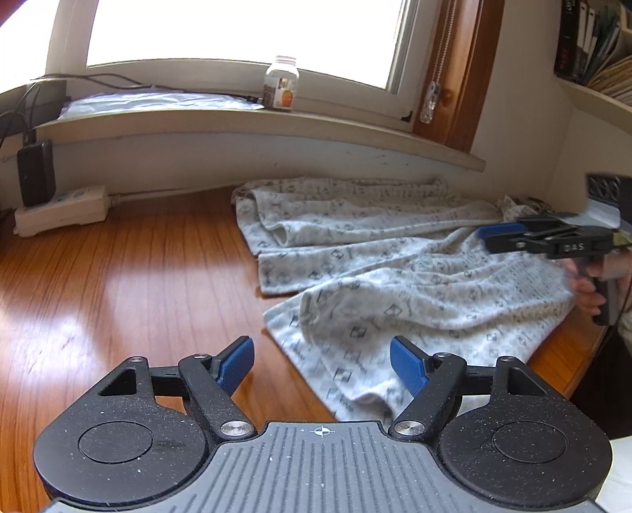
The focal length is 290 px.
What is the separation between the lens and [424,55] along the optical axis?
1.568ft

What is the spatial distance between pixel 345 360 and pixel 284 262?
9.4 cm

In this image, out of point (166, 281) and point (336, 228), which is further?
point (336, 228)

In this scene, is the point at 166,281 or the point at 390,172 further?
the point at 390,172

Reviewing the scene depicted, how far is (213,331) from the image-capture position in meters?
0.175

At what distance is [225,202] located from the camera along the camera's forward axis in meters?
0.339

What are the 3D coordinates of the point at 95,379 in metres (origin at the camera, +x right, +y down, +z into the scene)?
(-0.127, 0.065, 0.118)

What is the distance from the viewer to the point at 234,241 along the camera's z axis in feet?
0.894

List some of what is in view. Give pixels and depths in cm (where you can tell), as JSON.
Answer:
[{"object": "book spines", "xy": [572, 35]}, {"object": "patterned garment", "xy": [395, 284]}, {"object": "jar", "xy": [281, 82], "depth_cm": 35.3}]

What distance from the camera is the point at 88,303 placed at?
0.160 m

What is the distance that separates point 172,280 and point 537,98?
0.915 m

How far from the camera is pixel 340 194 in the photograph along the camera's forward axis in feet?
1.360

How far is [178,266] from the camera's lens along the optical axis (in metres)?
0.222

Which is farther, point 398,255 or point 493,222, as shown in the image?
point 493,222

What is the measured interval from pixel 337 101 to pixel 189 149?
0.972 ft

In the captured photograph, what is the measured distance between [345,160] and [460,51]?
13.82 inches

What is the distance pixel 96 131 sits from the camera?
0.756 ft

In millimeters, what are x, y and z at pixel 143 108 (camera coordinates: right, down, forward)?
(-206, -178, 257)
